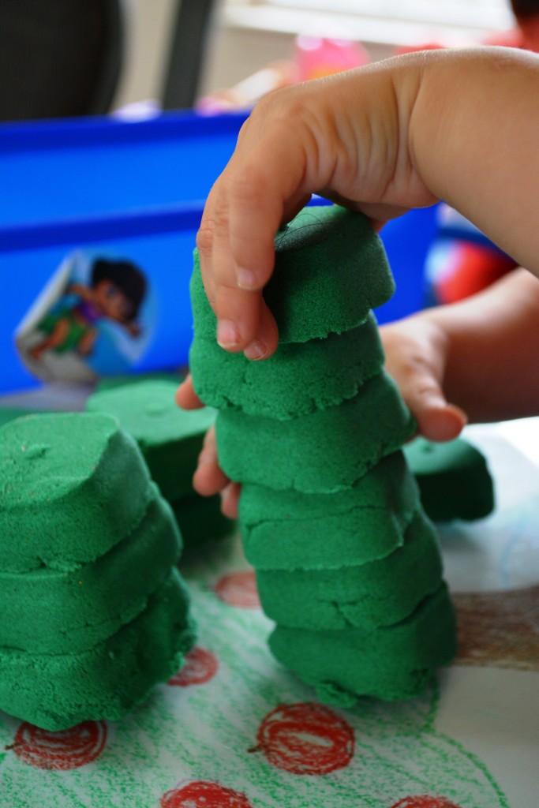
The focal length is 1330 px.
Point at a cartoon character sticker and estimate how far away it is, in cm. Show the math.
Location: (87, 320)
Edge pixels: (30, 370), (141, 270)
Span in the image = sqrt((141 - 30)^2 + (370 - 270)^2) = 149 px
Physical span: about 6.0 cm
Depth = focal length * physical span / span in the image = 1330 * 6.0 / 149 = 53.6 cm
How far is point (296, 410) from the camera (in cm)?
33.0
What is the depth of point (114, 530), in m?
0.342
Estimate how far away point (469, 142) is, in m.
0.311
